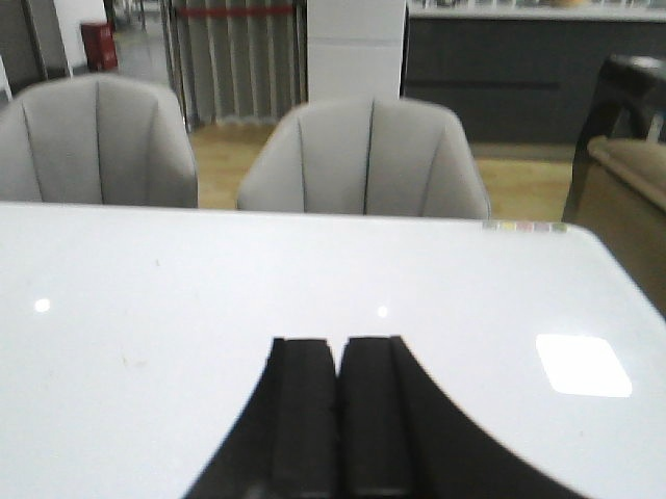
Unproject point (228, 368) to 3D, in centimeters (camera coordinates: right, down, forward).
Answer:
(-10.9, 14.2, 55.5)

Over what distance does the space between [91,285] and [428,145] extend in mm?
632

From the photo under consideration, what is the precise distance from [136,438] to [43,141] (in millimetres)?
898

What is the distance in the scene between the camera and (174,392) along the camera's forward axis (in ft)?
1.724

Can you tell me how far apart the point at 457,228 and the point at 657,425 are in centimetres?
42.1

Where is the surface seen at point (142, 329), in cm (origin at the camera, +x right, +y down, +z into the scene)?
(-22.4, 10.9, 61.4)

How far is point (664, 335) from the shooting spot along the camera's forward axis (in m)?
0.620

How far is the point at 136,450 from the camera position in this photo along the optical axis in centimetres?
46.3

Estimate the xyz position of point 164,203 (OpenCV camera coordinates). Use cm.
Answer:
(-35.9, -7.5, 112.1)

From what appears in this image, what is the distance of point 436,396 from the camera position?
0.304ft

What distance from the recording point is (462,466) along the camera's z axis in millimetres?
74

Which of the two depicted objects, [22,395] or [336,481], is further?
[22,395]

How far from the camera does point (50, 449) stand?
461mm

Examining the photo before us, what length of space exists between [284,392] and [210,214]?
2.690 feet

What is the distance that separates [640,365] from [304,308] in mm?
389

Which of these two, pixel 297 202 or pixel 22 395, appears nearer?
pixel 22 395

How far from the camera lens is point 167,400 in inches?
20.29

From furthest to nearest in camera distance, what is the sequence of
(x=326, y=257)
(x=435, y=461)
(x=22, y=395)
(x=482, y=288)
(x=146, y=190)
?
(x=146, y=190) → (x=326, y=257) → (x=482, y=288) → (x=22, y=395) → (x=435, y=461)

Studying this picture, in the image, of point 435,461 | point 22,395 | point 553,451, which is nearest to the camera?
point 435,461

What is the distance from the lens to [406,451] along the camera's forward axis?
0.274 ft

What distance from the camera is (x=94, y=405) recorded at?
0.509 m

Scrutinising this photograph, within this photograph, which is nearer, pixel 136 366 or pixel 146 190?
pixel 136 366

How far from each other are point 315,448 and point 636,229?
1.506 metres
